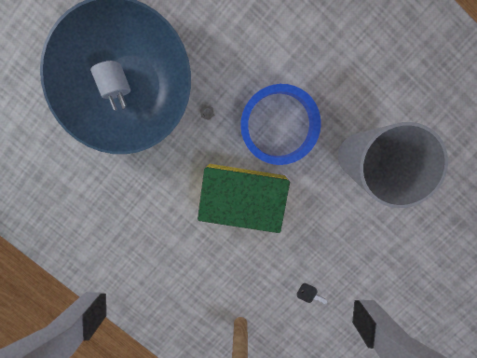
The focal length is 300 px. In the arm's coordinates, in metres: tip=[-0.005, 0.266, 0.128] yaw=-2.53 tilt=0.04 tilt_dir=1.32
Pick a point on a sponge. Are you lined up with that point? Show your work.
Sponge: pixel (243, 198)
Where the gripper would land: (239, 194)
Error right in the image ≈ 0.004 m
Error up in the image ≈ -0.004 m
Image right, in the arm's axes = (cos(yaw), sin(yaw)) = (cos(-2.53), sin(-2.53)) = (-0.819, -0.574)
Image up, in the arm's axes = (-sin(yaw), cos(yaw)) = (0.574, -0.819)
Move = error right × image right + error up × image up = 0.004 × (-0.819, -0.574) + (-0.004) × (0.574, -0.819) = (-0.006, 0.001) m
New position = tip + move = (-0.005, 0.266) + (-0.006, 0.001) = (-0.011, 0.267) m
Distance to move = √((-0.006)² + 0.001²) = 0.006 m
Lined up (within 0.02 m)? 0.006 < 0.02, so yes
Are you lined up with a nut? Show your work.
Nut: pixel (202, 112)
Where the gripper would land: (239, 194)
Error right in the image ≈ -0.049 m
Error up in the image ≈ 0.093 m
Image right, in the arm's axes = (cos(yaw), sin(yaw)) = (cos(-2.53), sin(-2.53)) = (-0.819, -0.574)
Image up, in the arm's axes = (-sin(yaw), cos(yaw)) = (0.574, -0.819)
Move = error right × image right + error up × image up = -0.049 × (-0.819, -0.574) + 0.093 × (0.574, -0.819) = (0.094, -0.048) m
New position = tip + move = (-0.005, 0.266) + (0.094, -0.048) = (0.089, 0.218) m
Distance to move = √(0.094² + (-0.048)²) = 0.106 m
Lined up (within 0.02 m)? 0.106 ≥ 0.02, so no
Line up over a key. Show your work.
Key: pixel (309, 294)
Where the gripper would land: (239, 194)
Error right in the image ≈ 0.100 m
Error up in the image ≈ -0.142 m
Image right, in the arm's axes = (cos(yaw), sin(yaw)) = (cos(-2.53), sin(-2.53)) = (-0.819, -0.574)
Image up, in the arm's axes = (-sin(yaw), cos(yaw)) = (0.574, -0.819)
Move = error right × image right + error up × image up = 0.100 × (-0.819, -0.574) + (-0.142) × (0.574, -0.819) = (-0.163, 0.059) m
New position = tip + move = (-0.005, 0.266) + (-0.163, 0.059) = (-0.168, 0.325) m
Distance to move = √((-0.163)² + 0.059²) = 0.173 m
Already lined up (within 0.02 m)? 0.173 ≥ 0.02, so no
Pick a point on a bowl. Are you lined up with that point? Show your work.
Bowl: pixel (141, 63)
Where the gripper would land: (239, 194)
Error right in the image ≈ -0.125 m
Error up in the image ≈ 0.149 m
Image right, in the arm's axes = (cos(yaw), sin(yaw)) = (cos(-2.53), sin(-2.53)) = (-0.819, -0.574)
Image up, in the arm's axes = (-sin(yaw), cos(yaw)) = (0.574, -0.819)
Move = error right × image right + error up × image up = -0.125 × (-0.819, -0.574) + 0.149 × (0.574, -0.819) = (0.188, -0.050) m
New position = tip + move = (-0.005, 0.266) + (0.188, -0.050) = (0.183, 0.216) m
Distance to move = √(0.188² + (-0.050)²) = 0.195 m
Lined up (within 0.02 m)? 0.195 ≥ 0.02, so no
